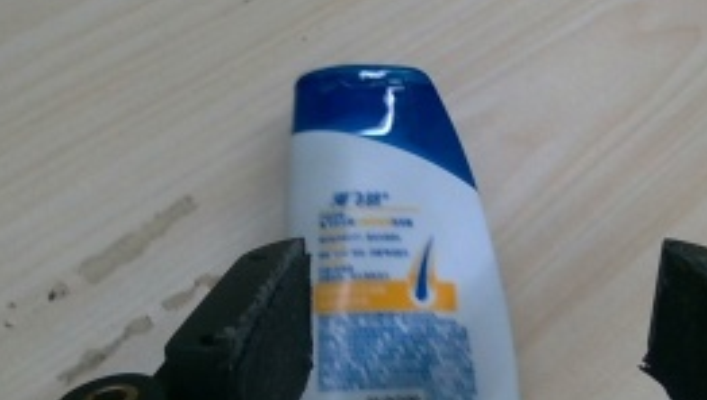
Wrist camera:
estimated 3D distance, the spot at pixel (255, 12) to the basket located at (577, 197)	not in this picture
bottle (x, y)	(400, 322)
